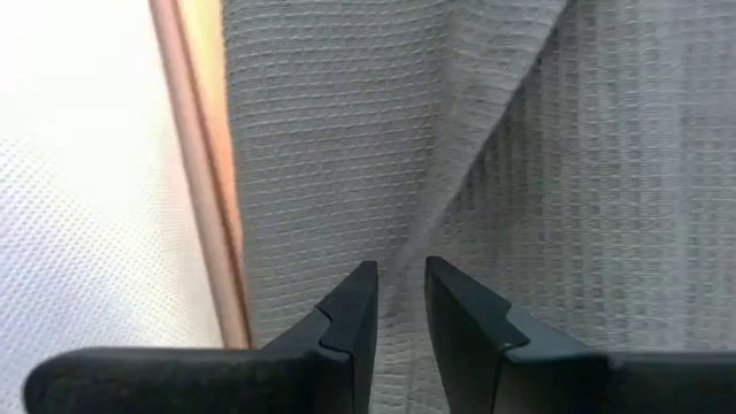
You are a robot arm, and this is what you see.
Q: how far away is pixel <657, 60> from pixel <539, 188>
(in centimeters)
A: Roughly 5.0 cm.
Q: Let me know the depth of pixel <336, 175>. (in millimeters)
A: I'd say 128 mm.
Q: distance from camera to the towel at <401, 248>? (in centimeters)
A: It's roughly 13.0 cm from the lens.
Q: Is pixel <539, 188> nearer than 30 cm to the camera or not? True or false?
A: True
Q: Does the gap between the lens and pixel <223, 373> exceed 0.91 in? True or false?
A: True
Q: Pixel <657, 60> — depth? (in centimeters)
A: 11.1 cm, roughly.
